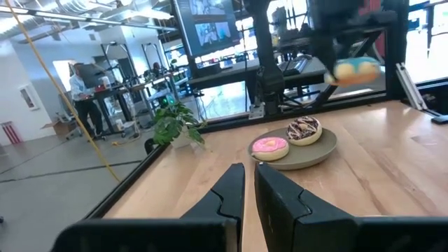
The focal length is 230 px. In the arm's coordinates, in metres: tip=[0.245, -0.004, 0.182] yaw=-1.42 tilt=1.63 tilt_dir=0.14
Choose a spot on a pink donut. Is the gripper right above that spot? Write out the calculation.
Pink donut: at (270, 146)
Going straight down, the gripper lands: below the picture
Offset right in the picture ≈ 0.057 m
Offset up in the picture ≈ 0.372 m
Picture right, in the arm's axes = (cos(yaw), sin(yaw)) = (cos(-1.42), sin(-1.42)) = (0.150, -0.989)
Picture up, in the arm's axes = (-sin(yaw), cos(yaw)) = (0.989, 0.150)
Move = offset right × picture right + offset up × picture up = 0.057 × (0.150, -0.989) + 0.372 × (0.989, 0.150) = (0.376, -0.001) m
New position = tip + move = (0.245, -0.004) + (0.376, -0.001) = (0.621, -0.005) m
Length of the move = √(0.376² + (-0.001)²) = 0.376 m
Lined up (within 0.02 m)? 0.376 ≥ 0.02, so no
